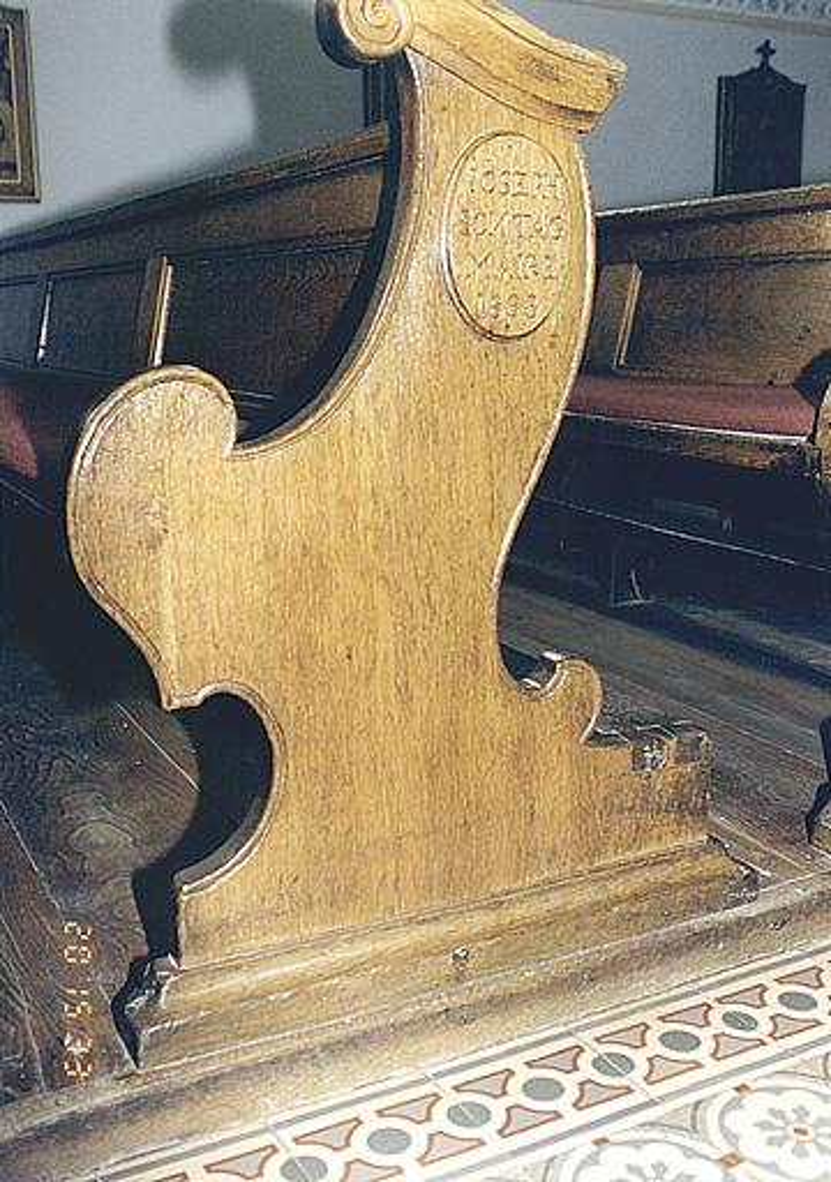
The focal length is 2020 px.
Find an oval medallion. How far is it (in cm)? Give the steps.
Pixel: (506, 234)
Opposite edges: (504, 335), (506, 132)
Span in the image = sqrt((506 - 504)^2 + (335 - 132)^2) = 203 px
Actual span ≈ 24.9 cm
Depth = focal length * actual span / span in the image = 2020 * 24.9 / 203 = 247.8 cm
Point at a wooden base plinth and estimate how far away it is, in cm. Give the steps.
Pixel: (423, 963)
Opposite edges: (137, 1037), (755, 880)
Span in the image = sqrt((755 - 137)^2 + (1037 - 880)^2) = 638 px
Actual span ≈ 80.1 cm
Depth = focal length * actual span / span in the image = 2020 * 80.1 / 638 = 253.6 cm
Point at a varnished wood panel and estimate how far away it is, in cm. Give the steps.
Pixel: (259, 312)
Opposite edges: (165, 340), (354, 282)
Span in the image = sqrt((354 - 165)^2 + (340 - 282)^2) = 198 px
Actual span ≈ 33.1 cm
Depth = focal length * actual span / span in the image = 2020 * 33.1 / 198 = 337.7 cm
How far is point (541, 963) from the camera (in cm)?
261.3
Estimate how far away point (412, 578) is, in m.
2.502
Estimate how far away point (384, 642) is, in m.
2.498
